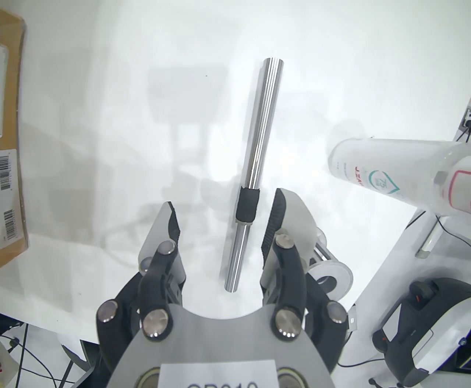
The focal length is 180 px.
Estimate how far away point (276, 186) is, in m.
0.179
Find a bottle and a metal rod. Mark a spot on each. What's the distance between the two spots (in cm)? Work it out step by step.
Bottle: at (390, 173), depth ~ 11.0 cm
Metal rod: at (262, 121), depth ~ 15.5 cm
Difference across the image ~ 9.1 cm
Depth difference = 15.5 - 11.0 = 4.5 cm
Distance = sqrt(difference across the image**2 + depth difference**2) = sqrt(9.1**2 + 4.5**2) = 10.2 cm
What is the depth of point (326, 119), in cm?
16.0
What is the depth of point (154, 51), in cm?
13.9
